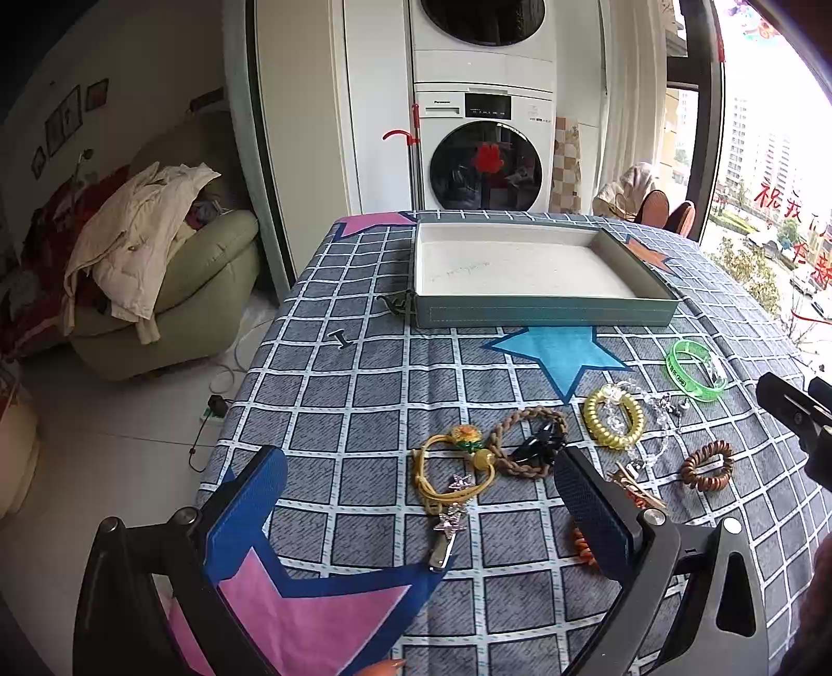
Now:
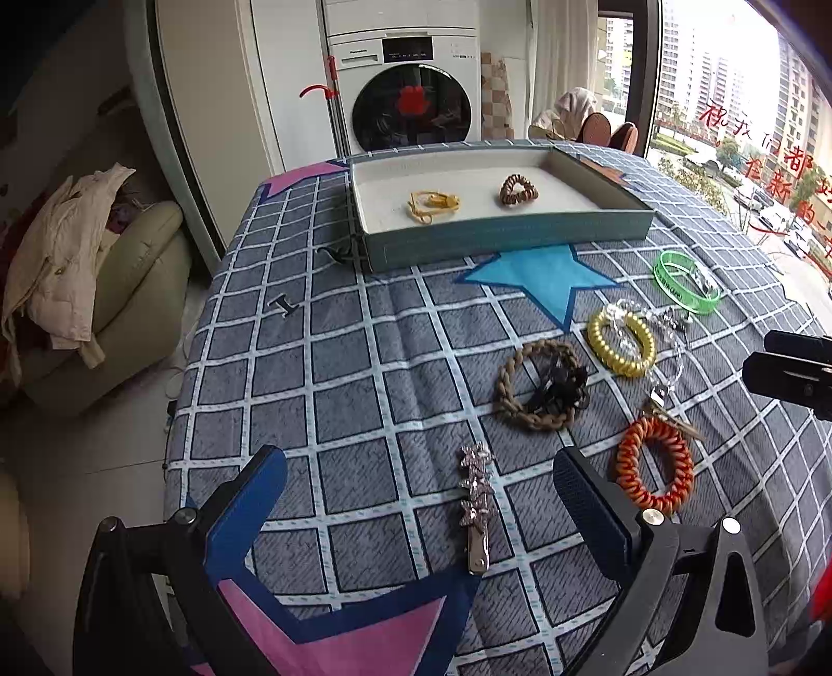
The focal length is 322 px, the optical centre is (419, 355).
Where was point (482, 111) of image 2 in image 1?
[553, 177]
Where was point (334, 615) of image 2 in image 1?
[320, 581]
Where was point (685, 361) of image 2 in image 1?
[671, 443]
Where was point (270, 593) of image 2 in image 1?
[275, 554]
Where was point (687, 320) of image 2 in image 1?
[684, 406]
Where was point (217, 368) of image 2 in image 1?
[275, 377]
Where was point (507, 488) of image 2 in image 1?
[481, 515]
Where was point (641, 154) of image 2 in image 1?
[696, 234]
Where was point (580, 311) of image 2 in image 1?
[583, 387]
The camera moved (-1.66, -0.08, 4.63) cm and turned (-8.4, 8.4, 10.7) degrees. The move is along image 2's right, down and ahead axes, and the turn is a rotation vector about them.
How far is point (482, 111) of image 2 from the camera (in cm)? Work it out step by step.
In image 1: (553, 177)
Lens distortion: too large to triangulate
Depth by eye ≈ 111.2 cm
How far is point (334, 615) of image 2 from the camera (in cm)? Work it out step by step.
In image 1: (320, 581)
Lens distortion: too large to triangulate
Depth by eye ≈ 10.4 cm
